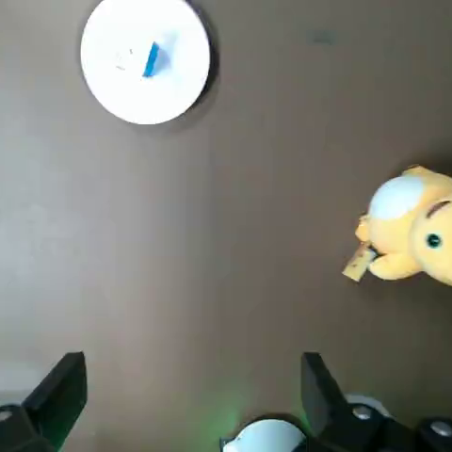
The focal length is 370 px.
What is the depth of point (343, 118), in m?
0.56
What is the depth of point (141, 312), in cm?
65.3
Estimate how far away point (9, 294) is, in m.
0.65
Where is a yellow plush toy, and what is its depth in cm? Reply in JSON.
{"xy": [429, 223], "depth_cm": 41.7}
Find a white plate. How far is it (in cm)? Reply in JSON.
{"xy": [120, 24], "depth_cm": 51.8}
